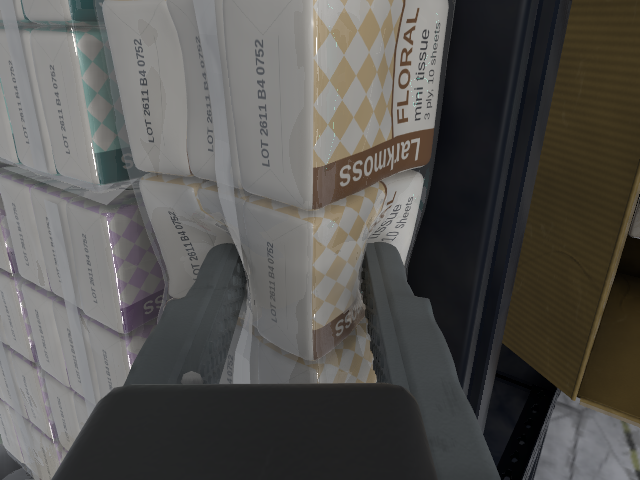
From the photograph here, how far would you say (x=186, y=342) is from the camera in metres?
0.11

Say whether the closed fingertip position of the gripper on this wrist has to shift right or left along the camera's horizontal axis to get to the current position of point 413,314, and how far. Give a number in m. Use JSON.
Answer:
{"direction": "right", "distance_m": 0.028}

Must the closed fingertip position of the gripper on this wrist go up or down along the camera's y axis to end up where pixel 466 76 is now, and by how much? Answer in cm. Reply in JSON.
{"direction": "up", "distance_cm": 5.9}

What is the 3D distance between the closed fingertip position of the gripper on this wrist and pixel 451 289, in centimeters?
5.5

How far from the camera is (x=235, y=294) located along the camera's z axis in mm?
147

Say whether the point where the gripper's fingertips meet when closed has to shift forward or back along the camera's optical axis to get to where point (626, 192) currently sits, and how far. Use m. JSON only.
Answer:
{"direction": "forward", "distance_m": 0.254}

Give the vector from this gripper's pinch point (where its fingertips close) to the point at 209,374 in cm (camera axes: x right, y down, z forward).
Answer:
(-2.0, 2.2, -5.4)

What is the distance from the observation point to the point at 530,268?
534 mm

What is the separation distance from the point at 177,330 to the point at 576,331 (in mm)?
473

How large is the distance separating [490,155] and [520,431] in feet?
2.25

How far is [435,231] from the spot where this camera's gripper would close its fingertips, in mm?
49

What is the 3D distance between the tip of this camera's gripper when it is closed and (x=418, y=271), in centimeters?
4.6

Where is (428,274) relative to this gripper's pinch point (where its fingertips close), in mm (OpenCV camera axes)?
(45, 4, 17)

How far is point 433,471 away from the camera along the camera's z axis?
1.61 inches

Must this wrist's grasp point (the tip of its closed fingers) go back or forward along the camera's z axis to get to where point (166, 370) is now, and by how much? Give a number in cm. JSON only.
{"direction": "back", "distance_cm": 6.6}

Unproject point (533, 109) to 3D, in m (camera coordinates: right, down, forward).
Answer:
(0.075, -0.046, 0.177)

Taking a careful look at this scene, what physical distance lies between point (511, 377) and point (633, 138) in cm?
53.4

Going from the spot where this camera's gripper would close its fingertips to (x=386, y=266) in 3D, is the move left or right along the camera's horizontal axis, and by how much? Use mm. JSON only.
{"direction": "right", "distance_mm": 25}

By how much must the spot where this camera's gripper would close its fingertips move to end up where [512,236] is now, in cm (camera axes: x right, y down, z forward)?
(8.1, -1.0, 2.9)

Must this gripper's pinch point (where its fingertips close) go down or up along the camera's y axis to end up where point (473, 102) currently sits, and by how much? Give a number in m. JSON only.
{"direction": "up", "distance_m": 0.051}
